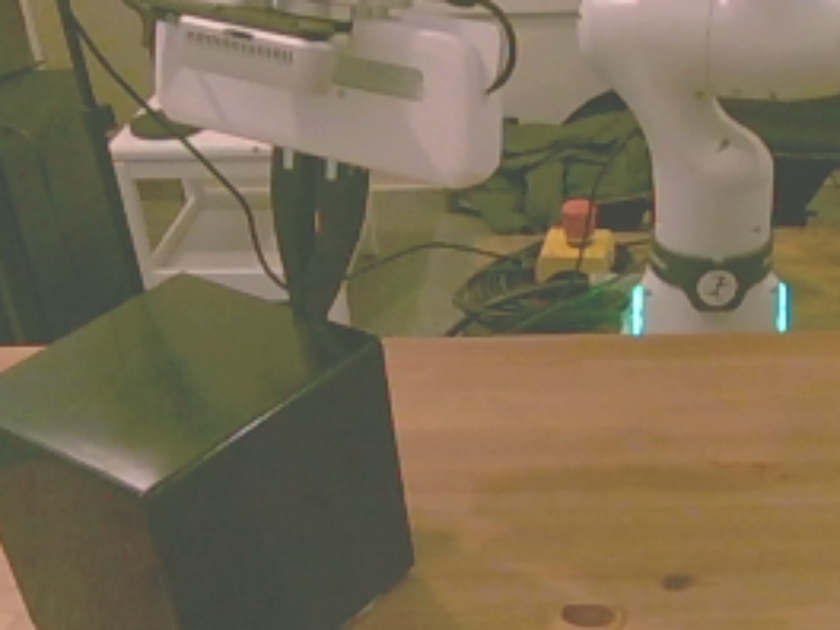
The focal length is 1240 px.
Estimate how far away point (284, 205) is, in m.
0.671
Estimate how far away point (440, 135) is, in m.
0.606
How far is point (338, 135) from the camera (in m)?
0.632
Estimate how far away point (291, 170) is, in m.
0.661
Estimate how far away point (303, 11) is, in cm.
60.4
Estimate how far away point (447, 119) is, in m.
0.602
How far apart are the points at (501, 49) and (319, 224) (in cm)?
14.1
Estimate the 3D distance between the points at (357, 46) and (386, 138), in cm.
4.6
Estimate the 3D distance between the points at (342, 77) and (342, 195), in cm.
6.1
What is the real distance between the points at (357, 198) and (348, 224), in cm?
1.5
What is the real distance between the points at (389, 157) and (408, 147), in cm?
1.3
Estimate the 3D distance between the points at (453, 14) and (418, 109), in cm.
4.8
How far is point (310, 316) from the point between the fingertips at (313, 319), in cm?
1.3
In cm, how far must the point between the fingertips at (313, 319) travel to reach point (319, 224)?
6.1
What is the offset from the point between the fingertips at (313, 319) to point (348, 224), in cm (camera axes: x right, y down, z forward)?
2.4, -4.9, -3.0
